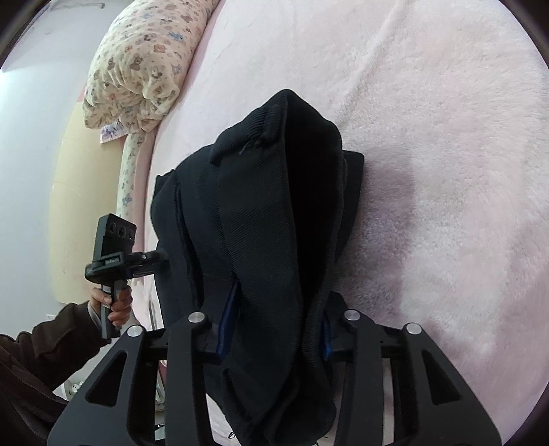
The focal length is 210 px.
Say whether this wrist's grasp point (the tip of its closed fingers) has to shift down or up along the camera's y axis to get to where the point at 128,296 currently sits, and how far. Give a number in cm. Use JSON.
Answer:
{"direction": "down", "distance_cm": 8.0}

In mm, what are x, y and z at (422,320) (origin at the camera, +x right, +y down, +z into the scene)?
(65, 42, 69)

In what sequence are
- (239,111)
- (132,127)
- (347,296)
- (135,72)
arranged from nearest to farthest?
(347,296), (239,111), (135,72), (132,127)

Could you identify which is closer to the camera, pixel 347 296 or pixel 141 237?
pixel 347 296

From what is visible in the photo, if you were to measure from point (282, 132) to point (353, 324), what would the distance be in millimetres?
82

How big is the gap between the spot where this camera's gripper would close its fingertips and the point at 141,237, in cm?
70.0

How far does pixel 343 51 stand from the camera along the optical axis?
101 millimetres

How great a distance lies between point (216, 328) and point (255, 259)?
3.5 cm

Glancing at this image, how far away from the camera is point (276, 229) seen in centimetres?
8.5

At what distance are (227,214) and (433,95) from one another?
117 millimetres

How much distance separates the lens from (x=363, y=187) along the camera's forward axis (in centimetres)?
9.7

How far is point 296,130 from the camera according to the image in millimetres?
88

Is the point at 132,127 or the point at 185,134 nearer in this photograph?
the point at 185,134

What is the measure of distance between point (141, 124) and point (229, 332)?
78.0 cm

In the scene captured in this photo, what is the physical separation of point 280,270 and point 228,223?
0.111ft

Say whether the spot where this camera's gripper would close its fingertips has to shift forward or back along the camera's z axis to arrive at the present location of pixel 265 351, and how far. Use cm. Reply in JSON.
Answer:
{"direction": "back", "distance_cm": 3.1}

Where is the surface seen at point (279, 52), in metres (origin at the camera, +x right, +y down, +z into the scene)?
(0.005, -0.163, 0.153)

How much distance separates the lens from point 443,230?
0.067 metres

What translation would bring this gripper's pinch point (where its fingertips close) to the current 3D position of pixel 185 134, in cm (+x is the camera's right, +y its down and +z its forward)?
(-16.9, -20.4, 21.8)

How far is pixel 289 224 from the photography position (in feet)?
0.269

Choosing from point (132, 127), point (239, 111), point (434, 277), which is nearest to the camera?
point (434, 277)

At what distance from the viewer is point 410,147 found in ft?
0.253

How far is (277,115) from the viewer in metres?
0.080

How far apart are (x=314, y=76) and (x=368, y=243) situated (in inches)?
4.60

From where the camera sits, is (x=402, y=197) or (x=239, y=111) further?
(x=239, y=111)

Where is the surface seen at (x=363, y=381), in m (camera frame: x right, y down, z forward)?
(0.027, 0.047, 0.046)

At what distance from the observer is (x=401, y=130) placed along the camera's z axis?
0.080 meters
